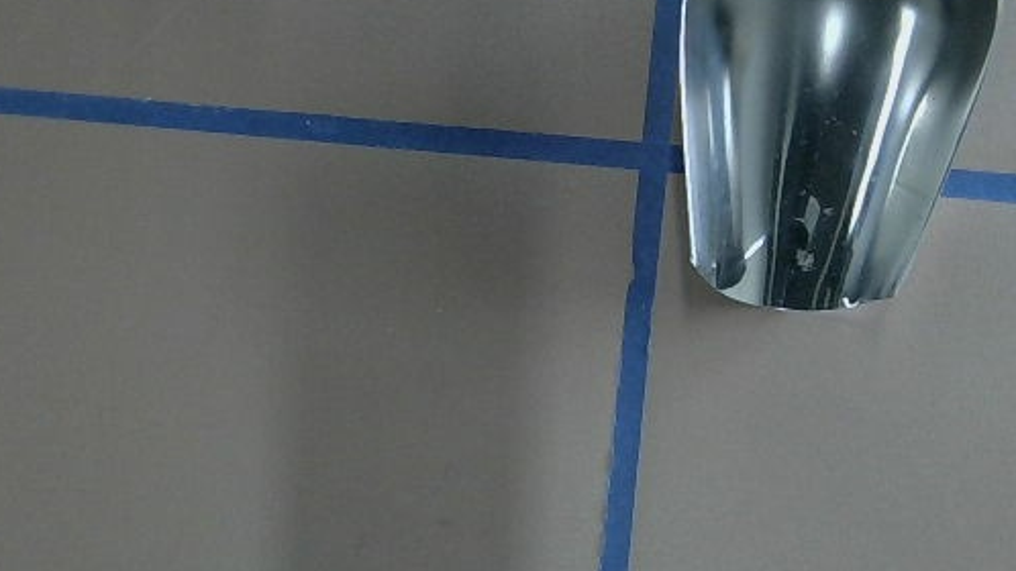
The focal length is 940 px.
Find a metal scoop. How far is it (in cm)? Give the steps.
Position in the image: (835, 88)
Edge pixels: (680, 25), (994, 25)
Size in pixels = 994 - 680 = 314 px
True size ≈ 9.6 cm
Distance = focal length × true size / size in pixels = 940 × 9.6 / 314 = 28.7 cm
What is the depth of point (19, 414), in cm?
35.4
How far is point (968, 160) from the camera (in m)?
0.331
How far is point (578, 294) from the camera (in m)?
0.339
